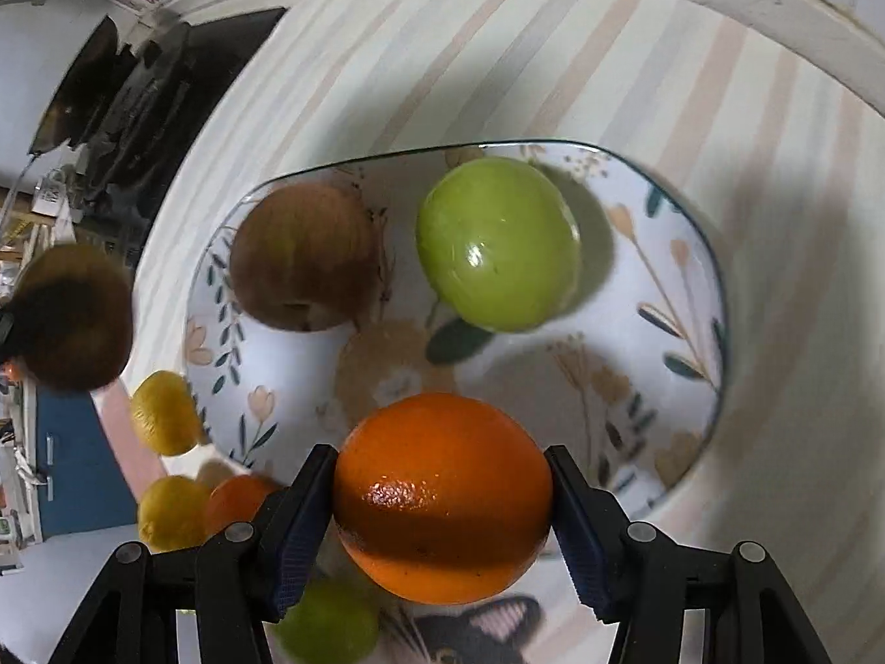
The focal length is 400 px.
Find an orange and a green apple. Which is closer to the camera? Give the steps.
Orange: at (441, 492), depth ≈ 8.8 cm
Green apple: at (496, 245), depth ≈ 11.5 cm
Depths: 8.8 < 11.5
Answer: orange
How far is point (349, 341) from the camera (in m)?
0.193
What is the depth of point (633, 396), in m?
0.137
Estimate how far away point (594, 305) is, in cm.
14.9
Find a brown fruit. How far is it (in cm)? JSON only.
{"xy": [304, 255], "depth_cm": 13.7}
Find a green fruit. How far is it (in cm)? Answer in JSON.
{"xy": [327, 630], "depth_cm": 15.1}
